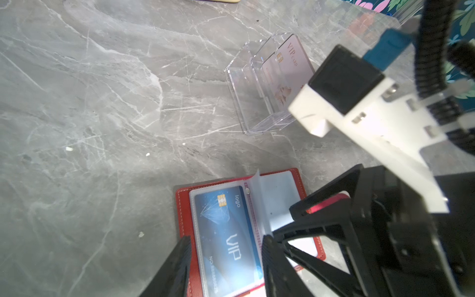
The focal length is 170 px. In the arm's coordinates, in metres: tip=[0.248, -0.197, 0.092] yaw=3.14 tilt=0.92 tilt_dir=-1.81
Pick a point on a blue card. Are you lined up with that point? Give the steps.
Blue card: pixel (224, 226)
Spot straight below the gripper: (202, 238)
Error right in the image ≈ 0.022 m
Error up in the image ≈ 0.011 m
Image right, in the arm's axes = (cos(yaw), sin(yaw)) = (cos(3.14), sin(3.14)) = (-1.000, 0.002)
Image up, in the arm's axes = (-sin(yaw), cos(yaw)) = (-0.002, -1.000)
Move = error right · image right + error up · image up = 0.022 · (-1.000, 0.002) + 0.011 · (-0.002, -1.000) = (-0.022, -0.011) m
Target = tip + move = (0.248, -0.197) + (-0.022, -0.011) = (0.226, -0.208) m
Distance to move = √((-0.022)² + (-0.011)²) = 0.025 m
Lined up (within 0.02 m)? 0.025 ≥ 0.02, so no
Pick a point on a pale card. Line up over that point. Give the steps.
Pale card: pixel (290, 64)
Spot straight below the gripper: (202, 238)
Error right in the image ≈ 0.094 m
Error up in the image ≈ 0.190 m
Image right, in the arm's axes = (cos(yaw), sin(yaw)) = (cos(3.14), sin(3.14)) = (-1.000, 0.002)
Image up, in the arm's axes = (-sin(yaw), cos(yaw)) = (-0.002, -1.000)
Move = error right · image right + error up · image up = 0.094 · (-1.000, 0.002) + 0.190 · (-0.002, -1.000) = (-0.094, -0.190) m
Target = tip + move = (0.248, -0.197) + (-0.094, -0.190) = (0.154, -0.387) m
Distance to move = √((-0.094)² + (-0.190)²) = 0.212 m
Lined up to begin with (within 0.02 m)? 0.212 ≥ 0.02, so no
